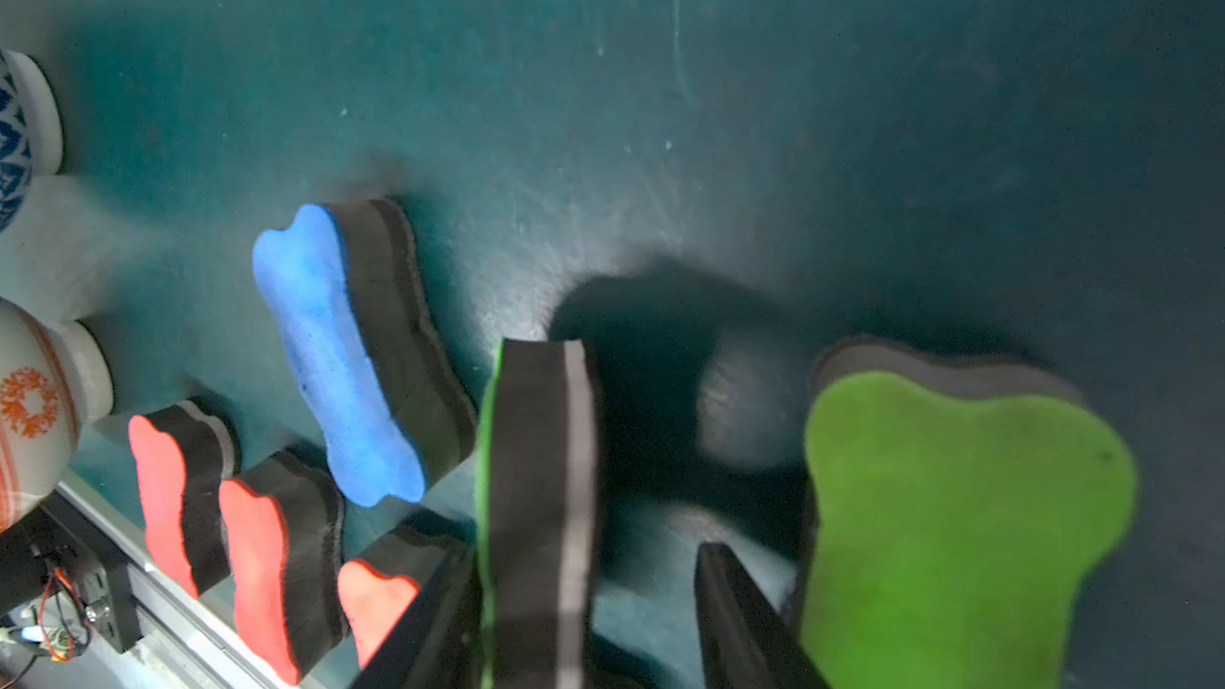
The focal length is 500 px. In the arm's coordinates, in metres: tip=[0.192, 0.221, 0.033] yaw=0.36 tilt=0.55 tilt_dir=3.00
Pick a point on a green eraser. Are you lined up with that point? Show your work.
Green eraser: pixel (533, 478)
Spot straight below the gripper: (595, 588)
Offset right in the picture ~ -0.009 m
Offset up in the picture ~ 0.022 m
Picture right, in the arm's axes = (cos(yaw), sin(yaw)) = (cos(0.36), sin(0.36)) = (0.936, 0.352)
Picture up, in the arm's axes = (-sin(yaw), cos(yaw)) = (-0.352, 0.936)
Move = offset right * picture right + offset up * picture up = -0.009 * (0.936, 0.352) + 0.022 * (-0.352, 0.936) = (-0.016, 0.017) m
New position = tip + move = (0.192, 0.221) + (-0.016, 0.017) = (0.176, 0.238) m
Length of the move = sqrt((-0.016)**2 + 0.017**2) = 0.023 m
Lined up (within 0.02 m)? 0.023 >= 0.02, so no
